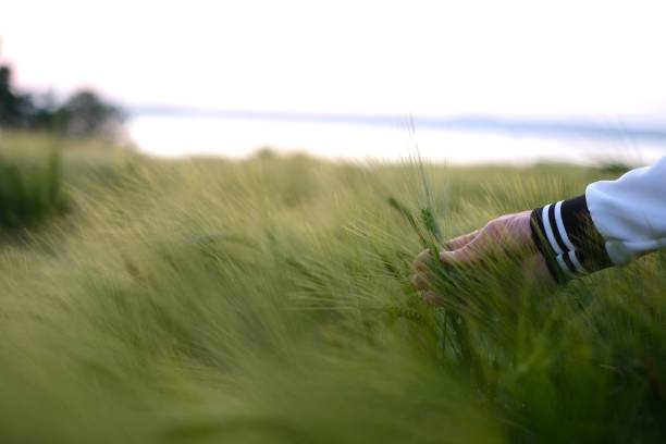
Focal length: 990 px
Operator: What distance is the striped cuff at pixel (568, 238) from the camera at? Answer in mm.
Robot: ~1028 mm.
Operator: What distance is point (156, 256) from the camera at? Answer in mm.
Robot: ~1211 mm.
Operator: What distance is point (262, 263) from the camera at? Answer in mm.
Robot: ~1173 mm.
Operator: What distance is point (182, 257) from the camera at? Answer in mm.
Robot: ~1224 mm.
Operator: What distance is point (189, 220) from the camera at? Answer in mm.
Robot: ~1303 mm.
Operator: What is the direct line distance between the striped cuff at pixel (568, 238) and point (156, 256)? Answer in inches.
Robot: ~19.5 in.
